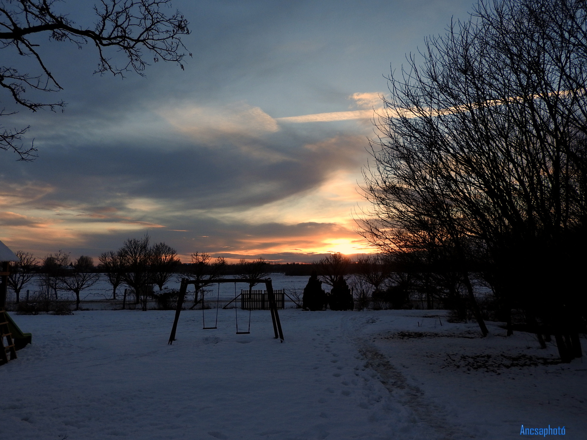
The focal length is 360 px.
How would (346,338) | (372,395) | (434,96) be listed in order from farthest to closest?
1. (346,338)
2. (434,96)
3. (372,395)

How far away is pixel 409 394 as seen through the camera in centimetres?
625

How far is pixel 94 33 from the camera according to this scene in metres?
5.47

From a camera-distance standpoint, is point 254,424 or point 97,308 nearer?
point 254,424

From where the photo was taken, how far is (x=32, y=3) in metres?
5.02

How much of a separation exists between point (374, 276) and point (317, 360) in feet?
94.4

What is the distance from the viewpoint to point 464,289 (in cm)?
1186

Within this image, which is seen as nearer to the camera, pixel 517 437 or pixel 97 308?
pixel 517 437

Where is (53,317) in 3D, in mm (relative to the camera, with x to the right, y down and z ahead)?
(-13108, 5307, 19675)

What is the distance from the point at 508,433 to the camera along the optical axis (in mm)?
4560

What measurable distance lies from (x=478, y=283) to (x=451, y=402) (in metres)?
4.91

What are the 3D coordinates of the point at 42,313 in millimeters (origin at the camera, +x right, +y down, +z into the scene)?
(-14973, 5610, 21458)

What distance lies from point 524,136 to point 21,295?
2075 inches

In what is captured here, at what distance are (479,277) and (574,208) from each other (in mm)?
2956

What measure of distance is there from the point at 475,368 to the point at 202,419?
5880mm

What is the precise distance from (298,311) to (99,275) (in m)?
19.0

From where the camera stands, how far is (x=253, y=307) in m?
26.3

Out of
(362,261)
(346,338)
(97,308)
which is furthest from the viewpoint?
(362,261)

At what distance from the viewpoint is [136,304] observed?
30046 millimetres

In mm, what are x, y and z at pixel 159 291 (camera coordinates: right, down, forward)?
(-10143, 5400, 27400)

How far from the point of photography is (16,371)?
8.36 meters

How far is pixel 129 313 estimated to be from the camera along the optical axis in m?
21.8

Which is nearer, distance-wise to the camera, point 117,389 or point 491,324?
point 117,389
